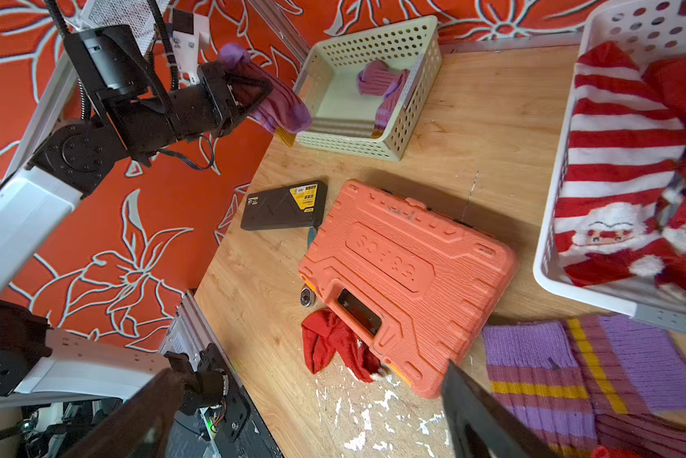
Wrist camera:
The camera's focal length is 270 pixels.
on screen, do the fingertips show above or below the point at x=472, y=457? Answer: In the image, the fingertips are above the point at x=472, y=457.
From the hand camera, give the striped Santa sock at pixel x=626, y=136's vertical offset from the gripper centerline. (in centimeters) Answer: 4.5 cm up relative to the gripper axis.
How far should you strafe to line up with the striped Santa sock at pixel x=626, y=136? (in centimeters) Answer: About 28.7 cm right.
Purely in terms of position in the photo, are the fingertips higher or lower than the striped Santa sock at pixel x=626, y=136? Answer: In the photo, the fingertips appear lower than the striped Santa sock at pixel x=626, y=136.
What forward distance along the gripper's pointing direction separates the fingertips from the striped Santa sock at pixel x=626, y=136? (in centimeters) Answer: The striped Santa sock at pixel x=626, y=136: 19.7 cm.
